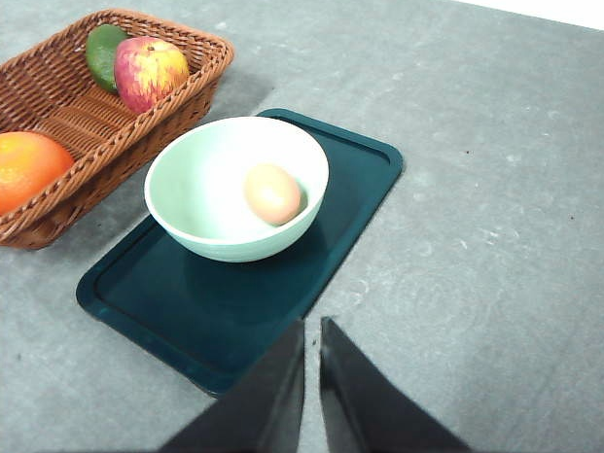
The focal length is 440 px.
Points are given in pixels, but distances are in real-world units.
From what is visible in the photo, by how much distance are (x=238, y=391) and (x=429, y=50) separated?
0.538 metres

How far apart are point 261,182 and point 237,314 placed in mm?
104

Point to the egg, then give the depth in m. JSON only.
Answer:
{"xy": [272, 191], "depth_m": 0.341}

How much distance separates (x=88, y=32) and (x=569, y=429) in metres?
0.555

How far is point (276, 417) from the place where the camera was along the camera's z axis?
2.99 inches

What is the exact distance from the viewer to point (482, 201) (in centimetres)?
37.6

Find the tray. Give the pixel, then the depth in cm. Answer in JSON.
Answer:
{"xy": [137, 286], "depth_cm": 33.6}

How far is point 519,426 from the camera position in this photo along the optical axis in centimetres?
26.3

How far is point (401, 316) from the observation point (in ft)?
1.028

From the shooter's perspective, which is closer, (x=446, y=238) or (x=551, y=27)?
(x=446, y=238)

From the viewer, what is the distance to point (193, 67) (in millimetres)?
475

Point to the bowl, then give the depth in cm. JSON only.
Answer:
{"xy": [202, 203], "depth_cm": 36.2}

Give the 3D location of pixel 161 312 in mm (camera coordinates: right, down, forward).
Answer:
(-101, 62, 321)

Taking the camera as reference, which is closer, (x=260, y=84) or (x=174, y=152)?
(x=174, y=152)

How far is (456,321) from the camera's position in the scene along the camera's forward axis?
309 millimetres

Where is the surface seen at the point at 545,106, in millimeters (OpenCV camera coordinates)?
(252, -125, 453)

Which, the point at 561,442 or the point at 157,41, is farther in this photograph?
the point at 157,41

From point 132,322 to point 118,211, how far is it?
12.1 centimetres

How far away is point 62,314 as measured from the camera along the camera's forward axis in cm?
32.9

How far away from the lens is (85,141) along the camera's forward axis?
44.9 centimetres
